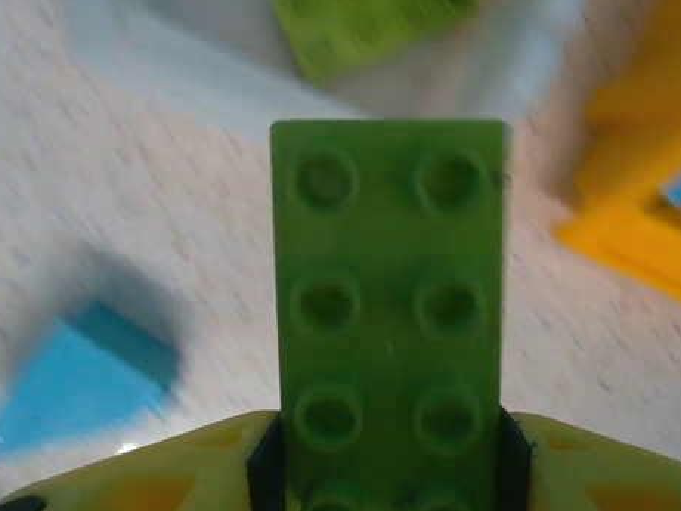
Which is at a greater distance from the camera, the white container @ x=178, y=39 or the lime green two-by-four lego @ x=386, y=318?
white container

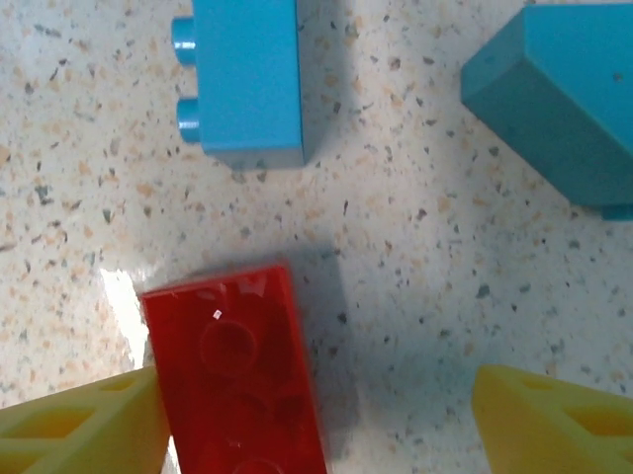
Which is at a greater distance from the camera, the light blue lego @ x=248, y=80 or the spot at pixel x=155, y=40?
spot at pixel x=155, y=40

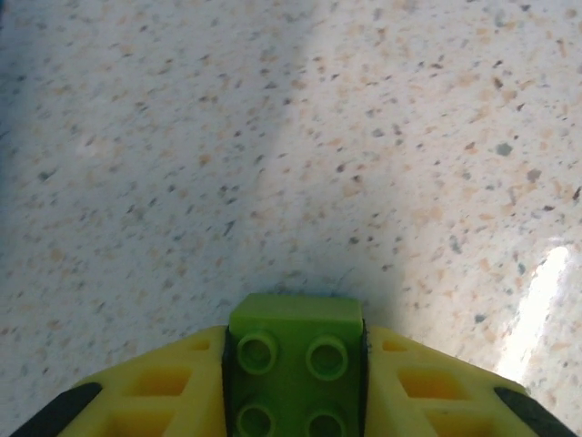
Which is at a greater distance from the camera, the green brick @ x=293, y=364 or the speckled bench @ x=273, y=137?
speckled bench

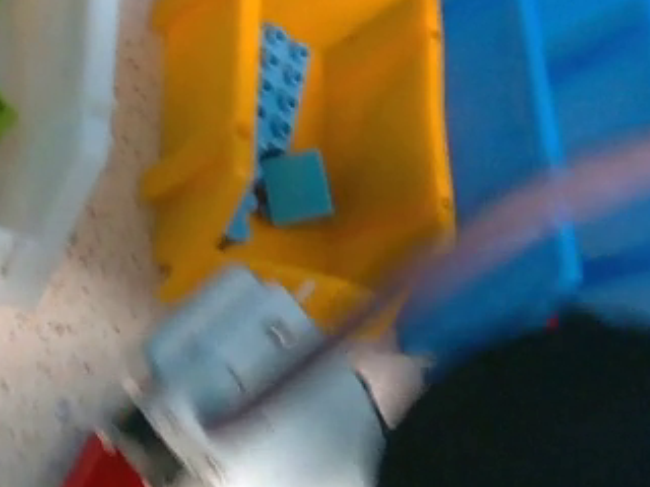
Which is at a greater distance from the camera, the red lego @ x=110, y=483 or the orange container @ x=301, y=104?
orange container

